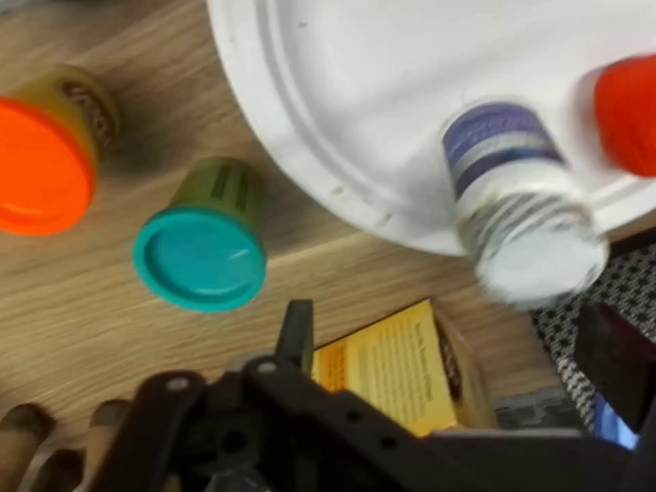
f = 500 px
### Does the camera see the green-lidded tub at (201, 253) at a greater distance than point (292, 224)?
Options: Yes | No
No

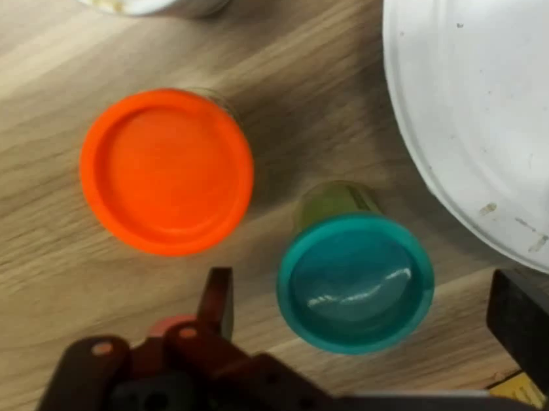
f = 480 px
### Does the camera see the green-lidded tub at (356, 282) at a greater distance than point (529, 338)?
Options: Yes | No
Yes

